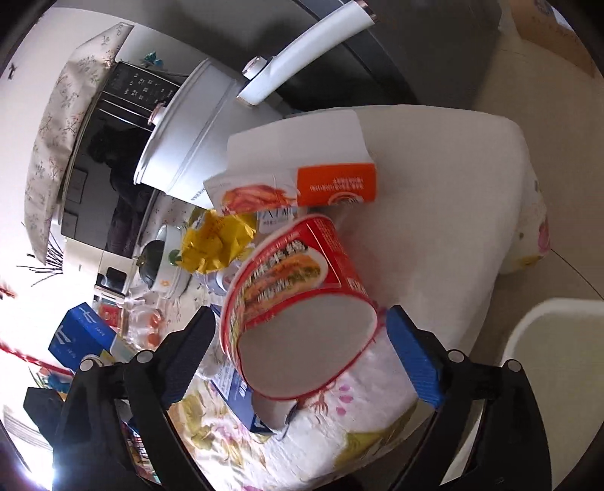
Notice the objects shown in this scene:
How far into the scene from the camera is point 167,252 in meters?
0.397

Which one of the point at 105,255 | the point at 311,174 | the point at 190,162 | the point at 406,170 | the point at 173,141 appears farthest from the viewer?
the point at 105,255

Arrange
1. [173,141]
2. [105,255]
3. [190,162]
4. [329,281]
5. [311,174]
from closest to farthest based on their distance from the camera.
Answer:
[329,281] < [311,174] < [173,141] < [190,162] < [105,255]

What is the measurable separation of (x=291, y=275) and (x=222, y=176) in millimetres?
96

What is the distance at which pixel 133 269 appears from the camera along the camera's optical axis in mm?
602

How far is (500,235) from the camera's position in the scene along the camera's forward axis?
0.107 metres

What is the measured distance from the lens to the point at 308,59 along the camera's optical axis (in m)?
0.206

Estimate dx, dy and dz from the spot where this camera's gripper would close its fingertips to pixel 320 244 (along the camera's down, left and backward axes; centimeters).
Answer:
(-3.8, -1.0, -1.3)

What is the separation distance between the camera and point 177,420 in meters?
0.359

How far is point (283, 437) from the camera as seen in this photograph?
6.69 inches

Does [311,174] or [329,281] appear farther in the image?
[311,174]

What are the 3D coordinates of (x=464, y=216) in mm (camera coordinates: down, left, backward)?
(-20, -107, -126)

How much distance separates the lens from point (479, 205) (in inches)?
4.67

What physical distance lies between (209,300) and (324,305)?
295mm

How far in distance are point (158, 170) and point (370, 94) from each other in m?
0.391

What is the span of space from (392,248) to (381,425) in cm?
13.2

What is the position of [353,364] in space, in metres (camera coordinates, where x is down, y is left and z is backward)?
(0.085, -0.037, -0.151)

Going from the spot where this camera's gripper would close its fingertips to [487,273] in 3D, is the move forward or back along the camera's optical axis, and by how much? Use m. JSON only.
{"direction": "back", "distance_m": 0.020}

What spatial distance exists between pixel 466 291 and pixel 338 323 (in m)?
0.082

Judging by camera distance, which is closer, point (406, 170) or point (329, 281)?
point (329, 281)

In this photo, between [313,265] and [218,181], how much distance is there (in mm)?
96

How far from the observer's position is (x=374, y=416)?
0.412 feet

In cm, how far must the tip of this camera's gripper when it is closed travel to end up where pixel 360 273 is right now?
6.6

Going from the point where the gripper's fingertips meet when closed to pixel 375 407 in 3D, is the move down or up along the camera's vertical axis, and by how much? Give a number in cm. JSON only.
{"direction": "down", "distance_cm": 7.6}

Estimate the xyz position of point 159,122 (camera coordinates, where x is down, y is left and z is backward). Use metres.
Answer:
(-0.147, 0.170, -0.210)

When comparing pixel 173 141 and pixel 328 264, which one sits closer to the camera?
pixel 328 264

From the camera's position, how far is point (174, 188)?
300 mm
